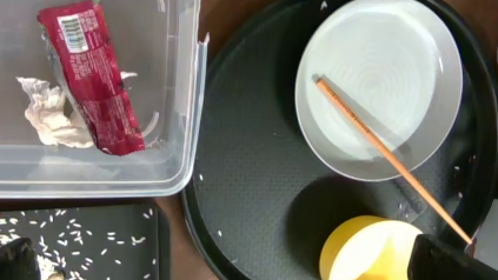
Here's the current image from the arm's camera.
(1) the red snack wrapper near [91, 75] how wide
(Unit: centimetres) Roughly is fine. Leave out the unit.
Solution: 5
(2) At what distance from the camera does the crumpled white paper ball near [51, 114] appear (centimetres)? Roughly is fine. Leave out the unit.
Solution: 32
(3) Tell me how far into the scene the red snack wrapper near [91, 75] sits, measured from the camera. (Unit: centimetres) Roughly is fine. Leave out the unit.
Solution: 31
